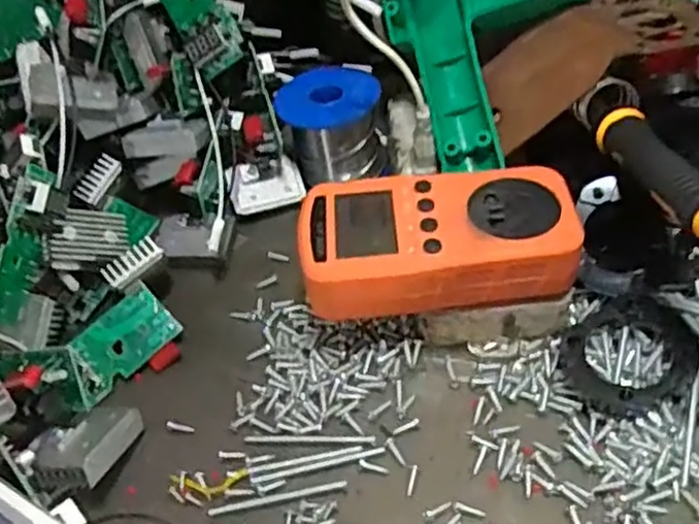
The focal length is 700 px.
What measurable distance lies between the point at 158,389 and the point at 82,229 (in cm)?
9.7

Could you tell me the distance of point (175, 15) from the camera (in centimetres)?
42.0

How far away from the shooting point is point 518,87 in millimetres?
391

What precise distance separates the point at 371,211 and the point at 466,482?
131 millimetres

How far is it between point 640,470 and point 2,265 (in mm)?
307

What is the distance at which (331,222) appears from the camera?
1.099 ft

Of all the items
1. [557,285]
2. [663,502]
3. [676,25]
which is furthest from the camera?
[676,25]

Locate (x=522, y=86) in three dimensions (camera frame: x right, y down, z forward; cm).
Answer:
(9.6, -9.8, 38.9)

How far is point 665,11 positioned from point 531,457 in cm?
25.5

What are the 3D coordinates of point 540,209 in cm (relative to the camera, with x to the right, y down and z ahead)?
(8.9, -2.4, 32.6)

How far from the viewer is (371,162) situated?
1.440 ft

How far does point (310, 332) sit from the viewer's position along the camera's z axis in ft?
1.198

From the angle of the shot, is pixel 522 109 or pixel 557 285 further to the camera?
pixel 522 109

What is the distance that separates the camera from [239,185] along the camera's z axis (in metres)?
0.428

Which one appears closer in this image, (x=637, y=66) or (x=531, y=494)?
(x=531, y=494)

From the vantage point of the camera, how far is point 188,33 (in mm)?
415

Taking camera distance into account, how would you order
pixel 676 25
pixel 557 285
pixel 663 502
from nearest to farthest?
pixel 663 502 → pixel 557 285 → pixel 676 25

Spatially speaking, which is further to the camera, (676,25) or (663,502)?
(676,25)

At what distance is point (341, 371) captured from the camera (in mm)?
348

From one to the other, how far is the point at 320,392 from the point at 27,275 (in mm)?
168

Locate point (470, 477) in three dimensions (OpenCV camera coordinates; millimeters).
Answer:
(53, 95, 309)

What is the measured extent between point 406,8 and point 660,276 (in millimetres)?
214

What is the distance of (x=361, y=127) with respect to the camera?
41.8cm
